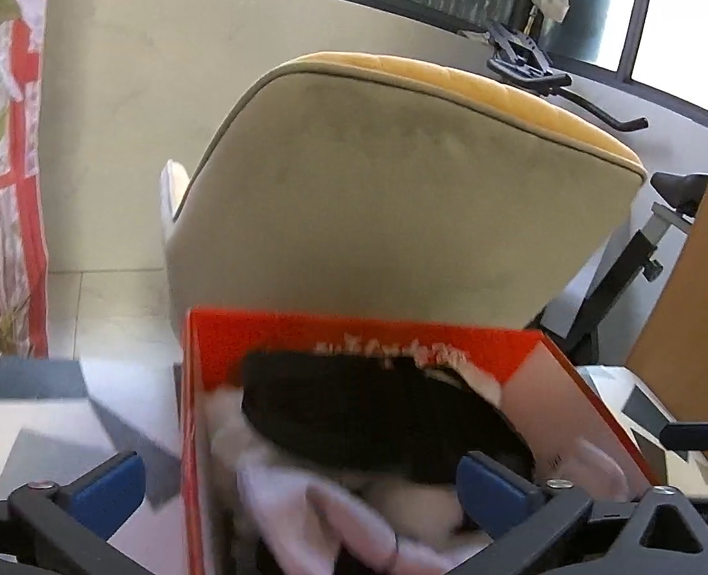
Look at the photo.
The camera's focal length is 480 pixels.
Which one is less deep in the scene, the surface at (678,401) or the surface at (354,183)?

The surface at (354,183).

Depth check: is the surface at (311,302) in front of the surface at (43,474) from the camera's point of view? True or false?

False.

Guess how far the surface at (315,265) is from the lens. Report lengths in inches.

16.2in.

